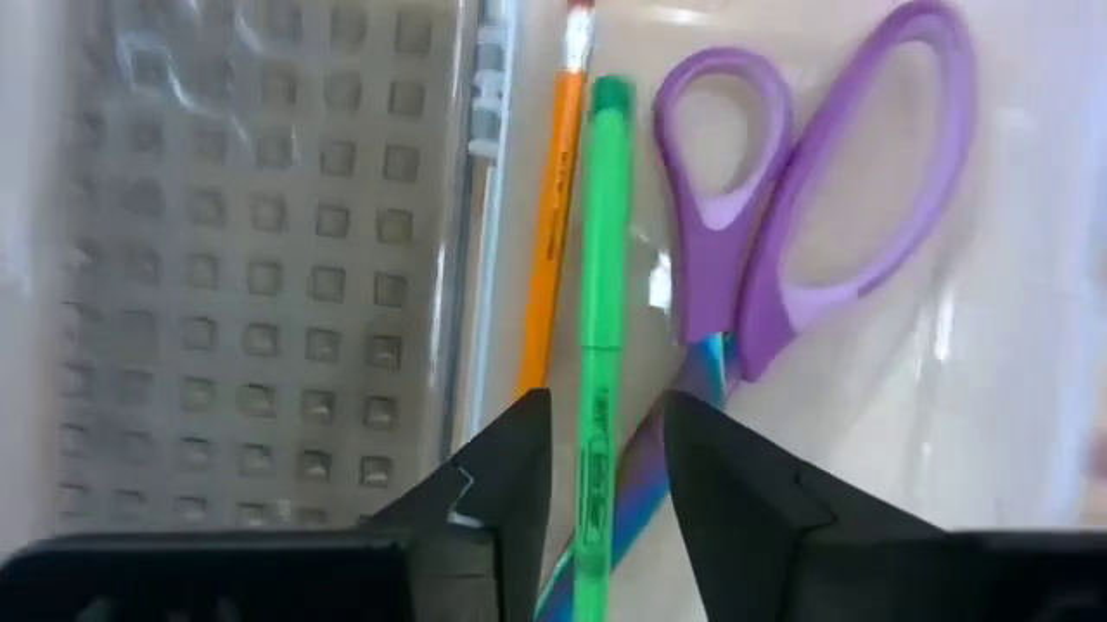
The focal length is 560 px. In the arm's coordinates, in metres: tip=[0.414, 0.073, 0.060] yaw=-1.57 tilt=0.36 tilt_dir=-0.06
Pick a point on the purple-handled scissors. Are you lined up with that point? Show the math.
Purple-handled scissors: pixel (796, 190)
Spot straight below the gripper: (598, 398)
Error right in the picture ≈ 0.053 m
Error up in the picture ≈ 0.053 m
Picture right, in the arm's axes = (cos(yaw), sin(yaw)) = (cos(-1.57), sin(-1.57)) = (0.001, -1.000)
Picture up, in the arm's axes = (-sin(yaw), cos(yaw)) = (1.000, 0.001)
Move = error right * picture right + error up * picture up = 0.053 * (0.001, -1.000) + 0.053 * (1.000, 0.001) = (0.053, -0.053) m
Target = tip + move = (0.414, 0.073) + (0.053, -0.053) = (0.467, 0.020) m
Distance to move = sqrt(0.053^2 + (-0.053)^2) = 0.075 m
Lined up (within 0.02 m)? 0.075 >= 0.02, so no
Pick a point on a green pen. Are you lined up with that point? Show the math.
Green pen: pixel (602, 311)
Spot straight below the gripper: (598, 398)
Error right in the picture ≈ 0.001 m
Error up in the picture ≈ 0.021 m
Picture right, in the arm's axes = (cos(yaw), sin(yaw)) = (cos(-1.57), sin(-1.57)) = (0.001, -1.000)
Picture up, in the arm's axes = (-sin(yaw), cos(yaw)) = (1.000, 0.001)
Move = error right * picture right + error up * picture up = 0.001 * (0.001, -1.000) + 0.021 * (1.000, 0.001) = (0.021, -0.001) m
Target = tip + move = (0.414, 0.073) + (0.021, -0.001) = (0.435, 0.072) m
Distance to move = sqrt(0.021^2 + (-0.001)^2) = 0.021 m
Lined up (within 0.02 m)? 0.021 >= 0.02, so no
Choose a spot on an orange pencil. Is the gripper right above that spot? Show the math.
Orange pencil: pixel (552, 225)
Spot straight below the gripper: (598, 398)
Error right in the picture ≈ -0.011 m
Error up in the picture ≈ 0.043 m
Picture right, in the arm's axes = (cos(yaw), sin(yaw)) = (cos(-1.57), sin(-1.57)) = (0.001, -1.000)
Picture up, in the arm's axes = (-sin(yaw), cos(yaw)) = (1.000, 0.001)
Move = error right * picture right + error up * picture up = -0.011 * (0.001, -1.000) + 0.043 * (1.000, 0.001) = (0.043, 0.011) m
Target = tip + move = (0.414, 0.073) + (0.043, 0.011) = (0.457, 0.084) m
Distance to move = sqrt(0.043^2 + 0.011^2) = 0.044 m
Lined up (within 0.02 m)? 0.044 >= 0.02, so no
